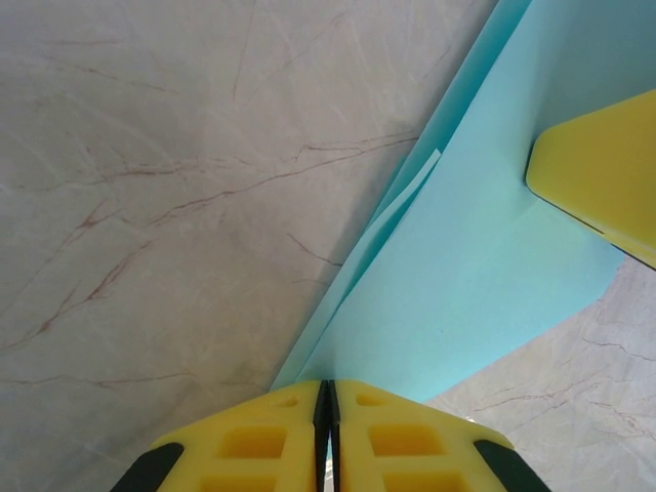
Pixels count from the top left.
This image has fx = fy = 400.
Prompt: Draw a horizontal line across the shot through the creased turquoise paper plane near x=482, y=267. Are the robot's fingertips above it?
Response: no

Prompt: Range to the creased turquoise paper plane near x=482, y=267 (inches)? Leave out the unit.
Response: 4.2

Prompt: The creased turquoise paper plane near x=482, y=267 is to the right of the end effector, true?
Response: yes

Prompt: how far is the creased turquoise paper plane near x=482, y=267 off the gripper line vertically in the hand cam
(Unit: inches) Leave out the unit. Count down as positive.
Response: -0.8

